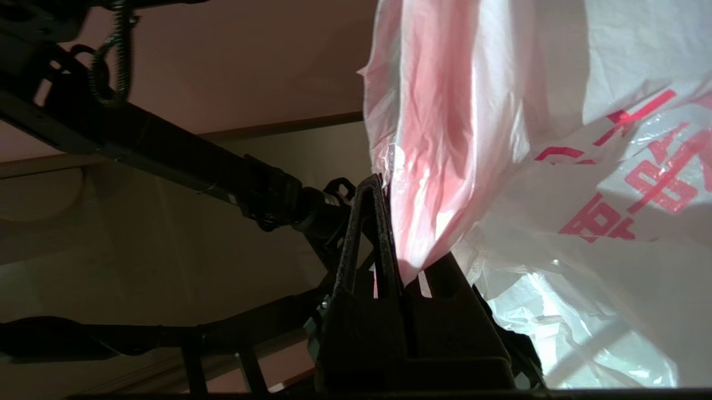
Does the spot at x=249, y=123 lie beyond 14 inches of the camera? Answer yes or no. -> yes
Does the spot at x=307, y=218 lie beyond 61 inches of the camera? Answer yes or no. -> no
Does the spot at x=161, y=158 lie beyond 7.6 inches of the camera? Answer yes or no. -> yes
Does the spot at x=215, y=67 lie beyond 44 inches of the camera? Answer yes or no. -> no
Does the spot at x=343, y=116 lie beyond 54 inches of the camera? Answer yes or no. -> no
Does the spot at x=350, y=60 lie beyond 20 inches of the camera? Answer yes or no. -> yes
